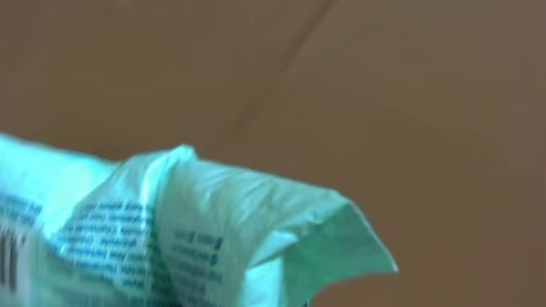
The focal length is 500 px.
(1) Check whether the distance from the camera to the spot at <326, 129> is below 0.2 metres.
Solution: no
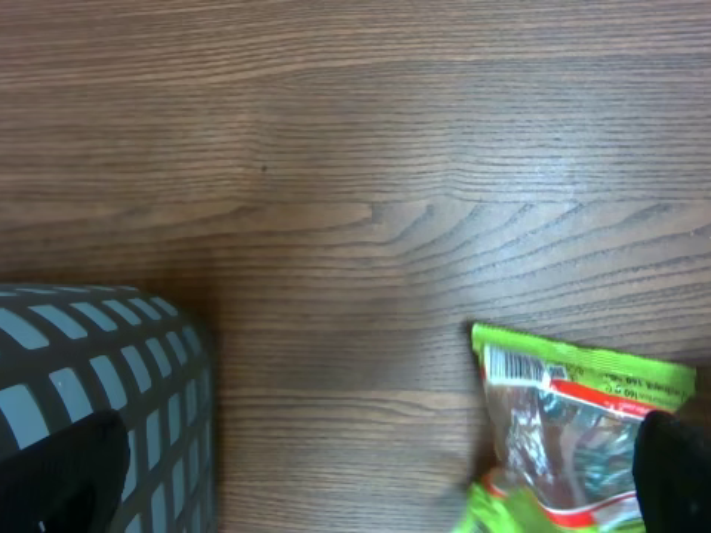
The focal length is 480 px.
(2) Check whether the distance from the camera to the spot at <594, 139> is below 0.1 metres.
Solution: no
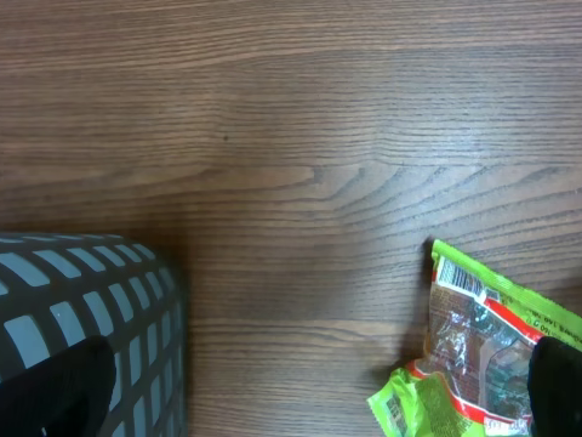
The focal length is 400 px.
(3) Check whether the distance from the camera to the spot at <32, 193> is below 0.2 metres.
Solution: no
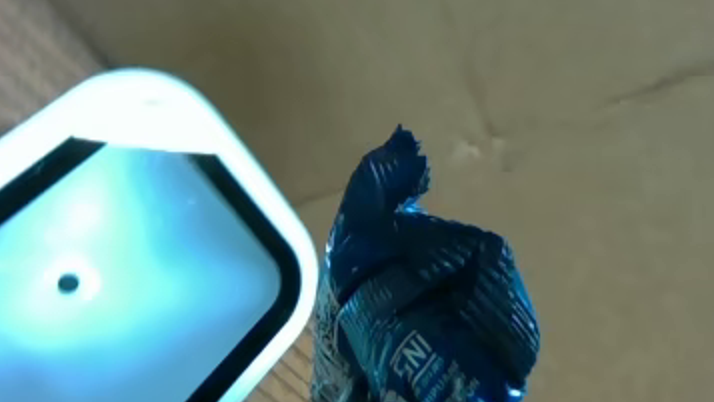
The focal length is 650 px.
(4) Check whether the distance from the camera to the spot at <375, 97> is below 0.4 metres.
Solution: yes
